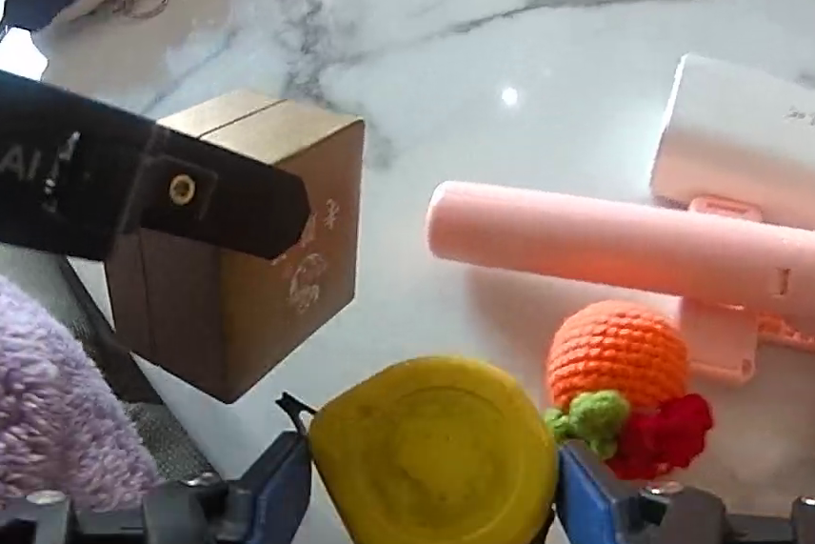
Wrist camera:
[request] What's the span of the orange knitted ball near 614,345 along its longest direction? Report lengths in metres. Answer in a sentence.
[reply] The object referred to as the orange knitted ball near 614,345 is roughly 0.040m long.
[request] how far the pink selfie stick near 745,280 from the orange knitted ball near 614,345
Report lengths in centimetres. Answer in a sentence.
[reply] The orange knitted ball near 614,345 lies at a distance from the pink selfie stick near 745,280 of about 5.2cm.
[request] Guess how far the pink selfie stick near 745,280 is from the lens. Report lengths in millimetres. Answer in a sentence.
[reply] The z-distance from the camera to the pink selfie stick near 745,280 is 205mm.
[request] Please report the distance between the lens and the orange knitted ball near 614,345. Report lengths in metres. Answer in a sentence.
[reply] Measured from the camera, the orange knitted ball near 614,345 is 0.190m away.
